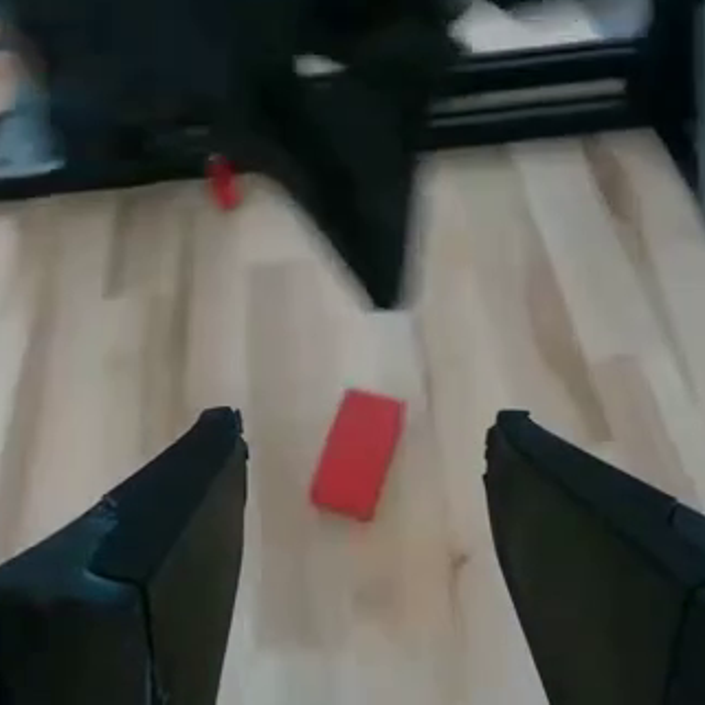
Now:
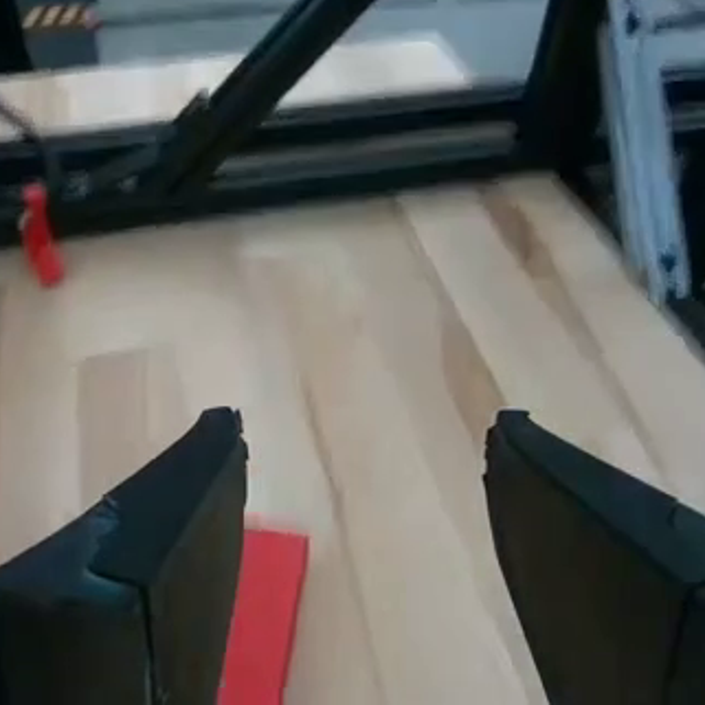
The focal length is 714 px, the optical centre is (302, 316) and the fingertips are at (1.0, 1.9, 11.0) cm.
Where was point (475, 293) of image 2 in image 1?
[563, 234]
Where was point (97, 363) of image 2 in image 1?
[261, 276]
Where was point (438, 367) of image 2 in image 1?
[521, 298]
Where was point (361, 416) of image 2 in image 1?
[454, 330]
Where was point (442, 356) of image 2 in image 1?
[526, 288]
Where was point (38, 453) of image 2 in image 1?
[219, 336]
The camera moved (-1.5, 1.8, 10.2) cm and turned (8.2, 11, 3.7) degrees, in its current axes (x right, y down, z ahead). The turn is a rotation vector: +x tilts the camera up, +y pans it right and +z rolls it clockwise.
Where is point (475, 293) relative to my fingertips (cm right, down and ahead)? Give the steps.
In image 1: (563, 234)
Lens distortion: small
Without the rotation = (563, 234) rotated by (-8.2, -11, -3.7) degrees = (412, 327)
Shift in x = 412 - 475 = -63 px
Pixels from centre = 412 - 302 = 110 px
Depth = (focal length * move right - pixels from centre * move ahead) / shift = (714 * (-1.5) - 110 * 10.2) / (-63) = (-1071 - 1122) / (-63) = -2193 / (-63) = 34.8 cm
Right of the camera = (x - centre x) * depth / focal length = (475 - 302) * 34.8 / 714 = 8.4 cm
Down from the camera = (y - centre y) * depth / focal length = (293 - 316) * 34.8 / 714 = -1.1 cm
From the fingertips = (right, down, depth) - fingertips = (8.4, -1.1, 34.8) - (1.0, 1.9, 11.0) = (7.4, -3.0, 23.8) cm
Would closing now pinch that exact spot? no
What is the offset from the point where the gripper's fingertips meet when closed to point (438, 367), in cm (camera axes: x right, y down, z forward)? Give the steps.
In image 1: (521, 298)
Lens distortion: small
Without the rotation = (521, 298) rotated by (-8.2, -11, -3.7) degrees = (380, 390)
Shift in x = 380 - 438 = -58 px
Pixels from centre = 380 - 302 = 78 px
Depth = (focal length * move right - pixels from centre * move ahead) / shift = (714 * (-1.5) - 78 * 10.2) / (-58) = (-1071 - 795.6) / (-58) = -1866.6 / (-58) = 32.2 cm
Right of the camera = (x - centre x) * depth / focal length = (438 - 302) * 32.2 / 714 = 6.1 cm
Down from the camera = (y - centre y) * depth / focal length = (367 - 316) * 32.2 / 714 = 2.3 cm
From the fingertips = (right, down, depth) - fingertips = (6.1, 2.3, 32.2) - (1.0, 1.9, 11.0) = (5.1, 0.4, 21.2) cm
Would closing now pinch that exact spot? no
